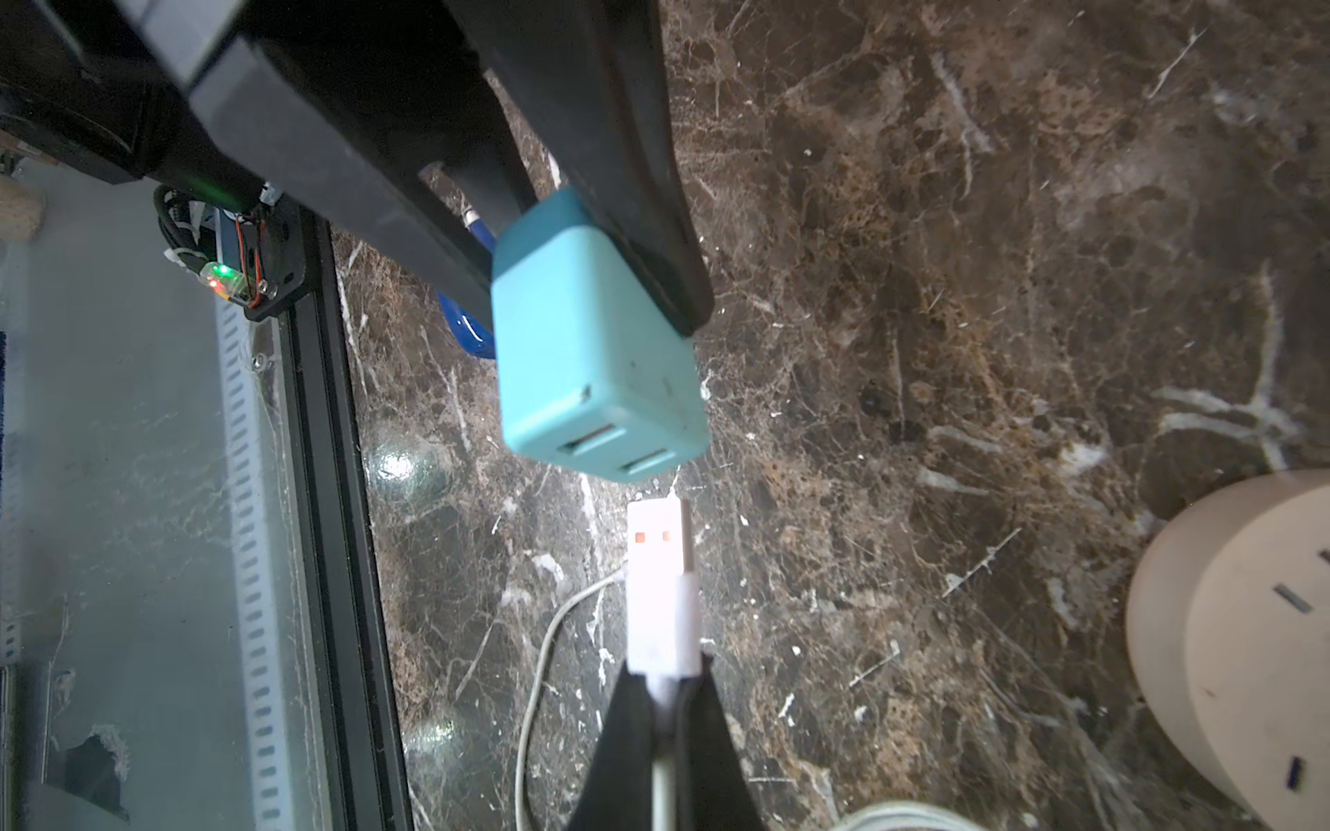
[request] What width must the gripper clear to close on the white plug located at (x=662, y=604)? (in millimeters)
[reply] Best guess: 13 millimeters.
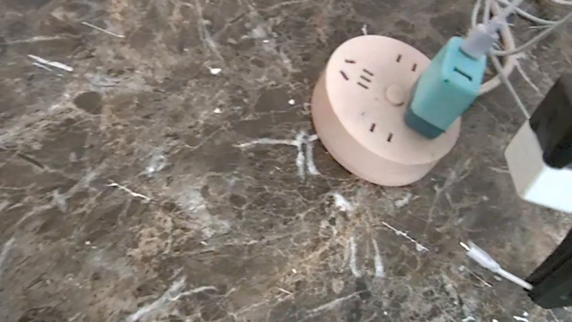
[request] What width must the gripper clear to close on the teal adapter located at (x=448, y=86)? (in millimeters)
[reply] Best guess: 32 millimeters.
